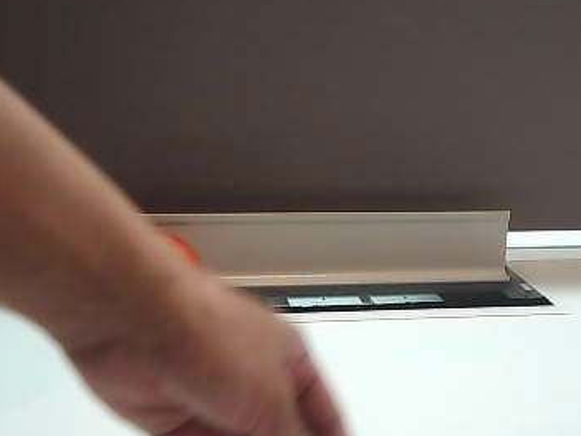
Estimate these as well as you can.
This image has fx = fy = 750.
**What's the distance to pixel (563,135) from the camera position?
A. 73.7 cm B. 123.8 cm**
A. 73.7 cm

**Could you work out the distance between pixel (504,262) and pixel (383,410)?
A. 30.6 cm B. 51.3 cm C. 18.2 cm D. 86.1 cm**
A. 30.6 cm

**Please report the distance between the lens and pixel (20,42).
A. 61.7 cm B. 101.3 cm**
A. 61.7 cm

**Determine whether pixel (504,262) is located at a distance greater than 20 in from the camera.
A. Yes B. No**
A. Yes

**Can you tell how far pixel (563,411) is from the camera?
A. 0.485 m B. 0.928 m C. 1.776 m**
A. 0.485 m

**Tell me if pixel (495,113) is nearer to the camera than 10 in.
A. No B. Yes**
A. No

